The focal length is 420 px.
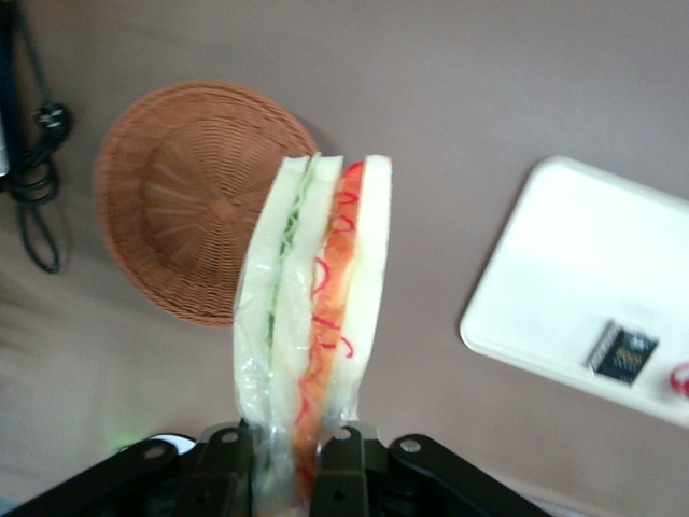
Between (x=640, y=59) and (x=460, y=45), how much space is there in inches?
7.70

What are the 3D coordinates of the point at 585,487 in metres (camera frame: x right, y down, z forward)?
(0.359, 0.337, 0.626)

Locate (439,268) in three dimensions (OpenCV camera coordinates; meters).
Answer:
(0.120, 0.006, 0.545)

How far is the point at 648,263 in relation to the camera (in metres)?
0.52

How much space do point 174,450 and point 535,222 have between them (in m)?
0.50

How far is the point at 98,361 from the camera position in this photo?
631 mm

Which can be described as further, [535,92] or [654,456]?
[654,456]

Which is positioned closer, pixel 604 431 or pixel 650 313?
pixel 650 313

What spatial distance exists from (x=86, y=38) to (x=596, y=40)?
1.915 ft

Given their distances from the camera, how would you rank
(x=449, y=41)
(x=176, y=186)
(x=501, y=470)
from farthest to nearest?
(x=501, y=470)
(x=176, y=186)
(x=449, y=41)

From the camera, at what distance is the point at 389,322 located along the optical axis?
573 mm

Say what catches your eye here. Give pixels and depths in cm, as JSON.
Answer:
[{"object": "empty basket", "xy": [190, 199], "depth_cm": 53.3}, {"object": "sandwich", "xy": [315, 312], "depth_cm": 14.0}]

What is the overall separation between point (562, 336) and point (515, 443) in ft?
0.59

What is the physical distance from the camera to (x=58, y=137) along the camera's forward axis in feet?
1.69

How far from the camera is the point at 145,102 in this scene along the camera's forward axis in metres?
0.46

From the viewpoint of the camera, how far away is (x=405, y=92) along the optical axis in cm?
48.4

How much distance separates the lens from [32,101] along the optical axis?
1.699ft

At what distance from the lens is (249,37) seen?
1.570 ft
